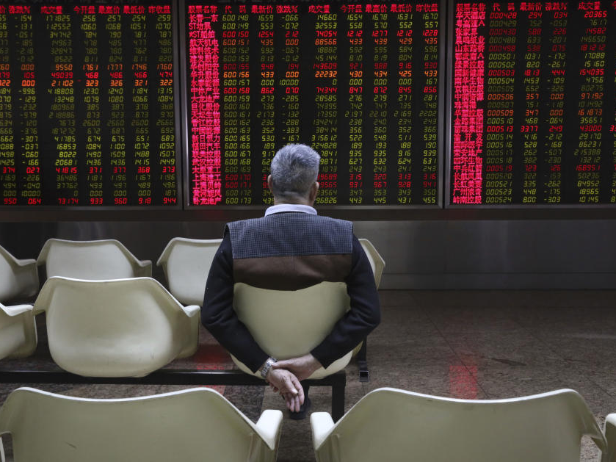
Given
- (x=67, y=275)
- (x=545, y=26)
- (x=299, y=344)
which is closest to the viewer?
(x=299, y=344)

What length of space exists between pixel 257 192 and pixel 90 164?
5.30 feet

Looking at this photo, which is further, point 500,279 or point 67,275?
point 500,279

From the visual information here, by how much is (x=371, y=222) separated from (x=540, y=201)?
1.64 metres

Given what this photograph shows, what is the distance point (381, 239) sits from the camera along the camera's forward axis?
514 cm

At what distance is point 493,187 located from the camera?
201 inches

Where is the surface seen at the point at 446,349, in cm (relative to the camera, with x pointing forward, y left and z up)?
(338, -88, -76)

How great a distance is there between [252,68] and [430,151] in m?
1.86

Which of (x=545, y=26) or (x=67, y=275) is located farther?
(x=545, y=26)

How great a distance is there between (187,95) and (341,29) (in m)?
1.59

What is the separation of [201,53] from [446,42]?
7.57 ft

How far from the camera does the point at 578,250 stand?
5083mm

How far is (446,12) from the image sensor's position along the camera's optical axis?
194 inches

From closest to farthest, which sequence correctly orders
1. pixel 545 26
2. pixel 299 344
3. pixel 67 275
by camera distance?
1. pixel 299 344
2. pixel 67 275
3. pixel 545 26

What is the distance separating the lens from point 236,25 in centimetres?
500

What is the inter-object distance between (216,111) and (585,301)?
12.5 feet

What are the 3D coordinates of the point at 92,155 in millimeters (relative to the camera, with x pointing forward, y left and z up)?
(5111, 2061, 725)

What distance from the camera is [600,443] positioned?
951 millimetres

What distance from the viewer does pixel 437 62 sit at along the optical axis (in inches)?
196

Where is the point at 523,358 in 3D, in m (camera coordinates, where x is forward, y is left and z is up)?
(3.18, -1.29, -0.77)

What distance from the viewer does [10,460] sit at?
1.98 metres

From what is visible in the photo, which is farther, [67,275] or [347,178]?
[347,178]

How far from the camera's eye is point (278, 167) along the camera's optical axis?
171 centimetres
